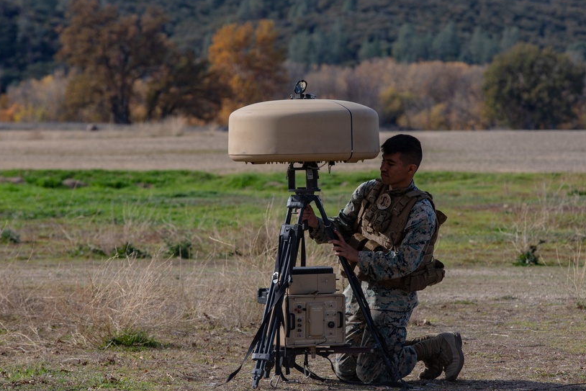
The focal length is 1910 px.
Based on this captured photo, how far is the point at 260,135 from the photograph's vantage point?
1094 cm

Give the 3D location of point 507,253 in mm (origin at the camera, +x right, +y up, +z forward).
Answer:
(3011, -817, 26709)

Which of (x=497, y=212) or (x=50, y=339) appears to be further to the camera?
(x=497, y=212)

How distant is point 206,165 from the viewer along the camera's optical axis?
177 feet

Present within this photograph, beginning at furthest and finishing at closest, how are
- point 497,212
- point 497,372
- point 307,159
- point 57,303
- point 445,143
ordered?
point 445,143 → point 497,212 → point 57,303 → point 497,372 → point 307,159

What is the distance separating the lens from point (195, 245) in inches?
1040

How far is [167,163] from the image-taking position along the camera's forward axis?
56.0 metres

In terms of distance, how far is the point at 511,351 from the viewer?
14392mm

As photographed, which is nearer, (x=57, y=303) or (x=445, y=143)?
(x=57, y=303)

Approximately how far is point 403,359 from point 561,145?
55.6 m

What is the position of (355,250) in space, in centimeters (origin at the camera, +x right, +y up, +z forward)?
(37, -33, 1149)

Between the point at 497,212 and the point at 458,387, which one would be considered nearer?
the point at 458,387

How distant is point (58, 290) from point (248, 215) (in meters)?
16.3

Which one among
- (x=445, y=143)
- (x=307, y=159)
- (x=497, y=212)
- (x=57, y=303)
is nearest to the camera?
(x=307, y=159)

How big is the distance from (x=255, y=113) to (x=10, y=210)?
25.0m

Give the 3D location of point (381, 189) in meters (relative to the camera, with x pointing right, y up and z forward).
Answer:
(0.56, 0.04, 12.11)

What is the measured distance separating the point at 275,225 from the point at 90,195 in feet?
64.0

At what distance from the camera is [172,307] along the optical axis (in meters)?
17.2

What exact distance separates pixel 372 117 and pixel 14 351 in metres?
4.12

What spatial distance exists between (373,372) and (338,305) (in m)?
0.77

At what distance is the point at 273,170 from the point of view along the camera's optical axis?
50.6m

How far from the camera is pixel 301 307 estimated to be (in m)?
11.6

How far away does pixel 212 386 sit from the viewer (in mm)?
12162
